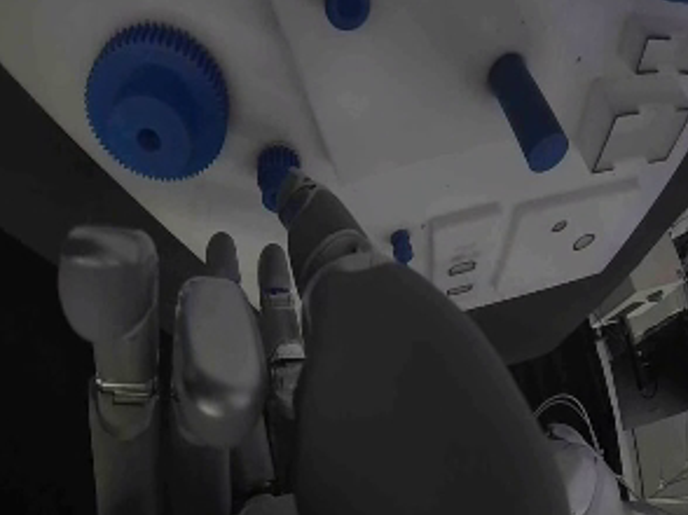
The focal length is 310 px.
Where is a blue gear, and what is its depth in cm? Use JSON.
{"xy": [157, 97], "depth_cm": 9.5}
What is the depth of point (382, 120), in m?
0.124
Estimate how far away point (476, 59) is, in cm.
10.0
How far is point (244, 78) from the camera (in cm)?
11.5
